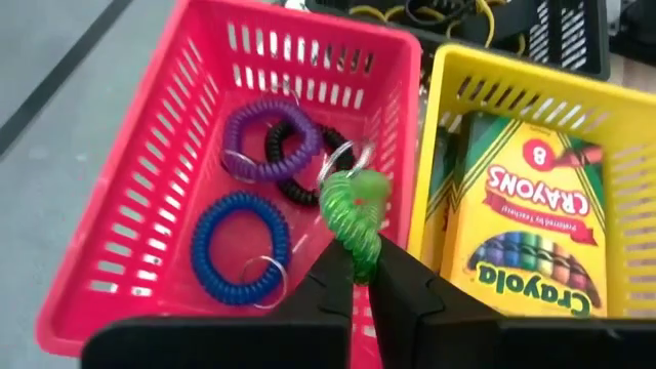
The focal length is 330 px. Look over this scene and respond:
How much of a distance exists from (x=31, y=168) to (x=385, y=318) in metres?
1.51

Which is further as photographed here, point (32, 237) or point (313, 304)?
point (32, 237)

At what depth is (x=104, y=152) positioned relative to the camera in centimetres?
118.6

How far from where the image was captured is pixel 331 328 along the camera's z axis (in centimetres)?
3.5

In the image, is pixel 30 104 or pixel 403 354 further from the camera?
pixel 30 104

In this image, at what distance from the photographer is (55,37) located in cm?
133.7

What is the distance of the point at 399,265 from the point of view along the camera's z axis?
80 mm

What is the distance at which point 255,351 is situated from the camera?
0.04 metres

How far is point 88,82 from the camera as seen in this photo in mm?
1279

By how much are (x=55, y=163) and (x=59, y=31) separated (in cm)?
60.6

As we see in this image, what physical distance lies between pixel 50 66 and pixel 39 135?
12.20 inches

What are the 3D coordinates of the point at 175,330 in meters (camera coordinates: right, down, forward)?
(-0.016, 0.015, 0.035)

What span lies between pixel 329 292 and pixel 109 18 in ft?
5.84

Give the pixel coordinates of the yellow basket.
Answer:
(513,97)

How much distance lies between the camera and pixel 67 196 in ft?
3.69

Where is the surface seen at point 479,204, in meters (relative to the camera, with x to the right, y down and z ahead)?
(0.126, 0.014, 0.281)

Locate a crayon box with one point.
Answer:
[528,226]

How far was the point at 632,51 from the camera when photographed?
40.7 cm

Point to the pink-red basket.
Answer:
[133,257]
